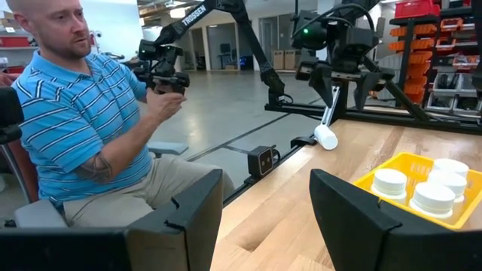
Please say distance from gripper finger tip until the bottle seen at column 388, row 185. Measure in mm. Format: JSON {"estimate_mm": 256}
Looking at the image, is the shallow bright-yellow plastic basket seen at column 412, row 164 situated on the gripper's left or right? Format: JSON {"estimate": "right"}
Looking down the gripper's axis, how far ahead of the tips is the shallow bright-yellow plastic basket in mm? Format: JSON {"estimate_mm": 251}
